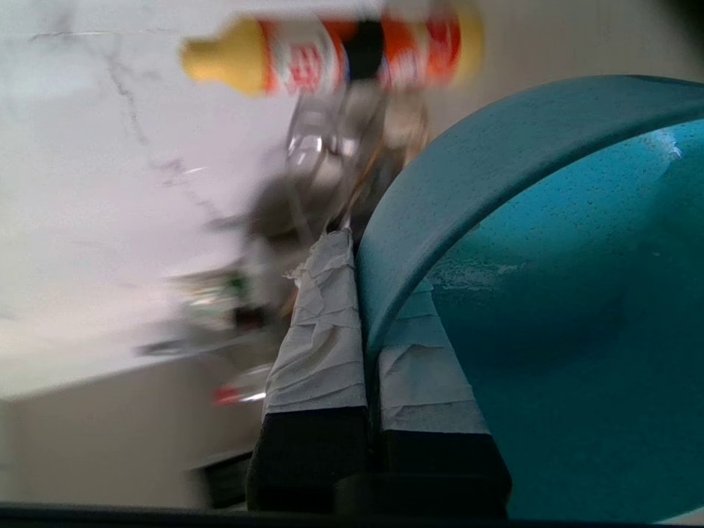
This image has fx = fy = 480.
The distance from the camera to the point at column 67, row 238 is 62.7 cm.
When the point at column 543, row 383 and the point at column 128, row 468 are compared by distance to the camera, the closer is the point at column 543, row 383.
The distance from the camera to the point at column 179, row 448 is 126.5 cm.
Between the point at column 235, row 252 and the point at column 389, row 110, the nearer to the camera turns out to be the point at column 389, row 110.
